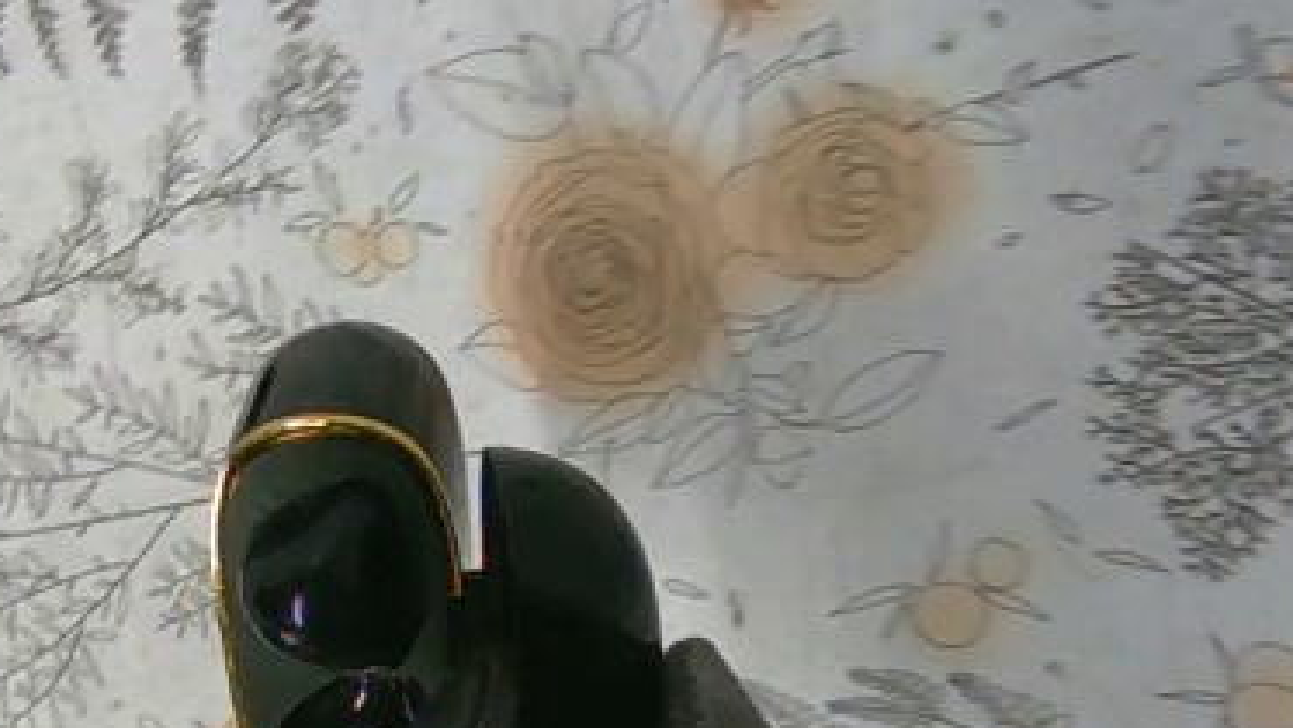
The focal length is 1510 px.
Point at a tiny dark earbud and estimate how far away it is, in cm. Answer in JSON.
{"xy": [334, 591], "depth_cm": 13.1}
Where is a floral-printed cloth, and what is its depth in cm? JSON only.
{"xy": [1194, 126], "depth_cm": 21.2}
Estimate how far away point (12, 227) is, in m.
0.285
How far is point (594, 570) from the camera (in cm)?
14.1
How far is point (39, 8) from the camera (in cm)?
27.6
